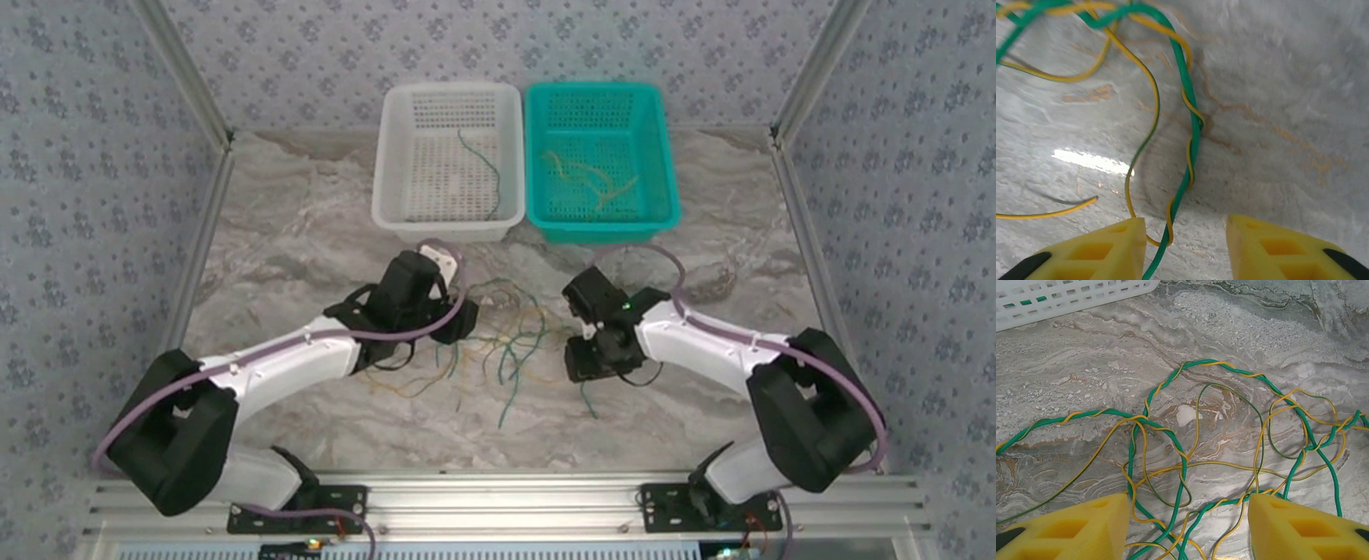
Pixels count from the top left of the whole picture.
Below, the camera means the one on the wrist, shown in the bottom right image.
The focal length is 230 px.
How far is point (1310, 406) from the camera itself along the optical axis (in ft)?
0.71

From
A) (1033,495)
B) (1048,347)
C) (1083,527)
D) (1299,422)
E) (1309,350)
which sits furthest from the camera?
(1309,350)

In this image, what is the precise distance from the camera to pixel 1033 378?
17.9cm

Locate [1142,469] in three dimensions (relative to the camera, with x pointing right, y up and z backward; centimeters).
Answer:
(-3.3, -3.7, -17.3)

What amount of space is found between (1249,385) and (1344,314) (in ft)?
0.53

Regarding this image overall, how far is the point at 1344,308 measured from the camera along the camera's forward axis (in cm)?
26.4

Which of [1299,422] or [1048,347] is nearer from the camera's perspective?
[1048,347]

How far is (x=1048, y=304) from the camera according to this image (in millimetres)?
170

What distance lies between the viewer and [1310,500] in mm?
189

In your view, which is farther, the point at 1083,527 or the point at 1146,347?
the point at 1146,347

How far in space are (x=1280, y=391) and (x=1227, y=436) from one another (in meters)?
0.07

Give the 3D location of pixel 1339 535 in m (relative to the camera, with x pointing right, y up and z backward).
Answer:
(0.041, -0.031, -0.061)

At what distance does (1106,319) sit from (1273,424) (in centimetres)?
17.7

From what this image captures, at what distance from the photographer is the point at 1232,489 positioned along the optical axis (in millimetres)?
181

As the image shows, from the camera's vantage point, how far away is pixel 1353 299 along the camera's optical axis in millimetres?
271

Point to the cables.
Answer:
(1188,455)

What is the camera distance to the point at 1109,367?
0.633ft

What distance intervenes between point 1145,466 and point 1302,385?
16.9 centimetres
